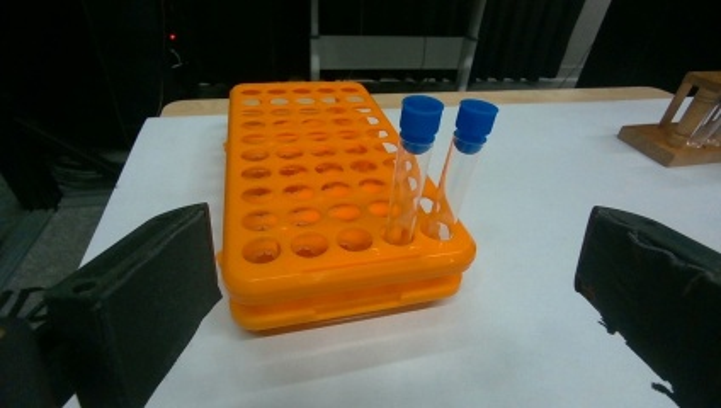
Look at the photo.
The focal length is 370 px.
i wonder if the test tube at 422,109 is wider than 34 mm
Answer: no
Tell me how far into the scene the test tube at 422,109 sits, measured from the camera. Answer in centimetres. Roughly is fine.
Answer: about 14 cm
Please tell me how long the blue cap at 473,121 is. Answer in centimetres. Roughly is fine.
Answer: about 2 cm
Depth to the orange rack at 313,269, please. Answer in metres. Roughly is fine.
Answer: about 0.17 m
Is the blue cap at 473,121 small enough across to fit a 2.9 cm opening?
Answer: yes
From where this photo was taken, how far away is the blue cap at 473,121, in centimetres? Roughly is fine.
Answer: about 15 cm
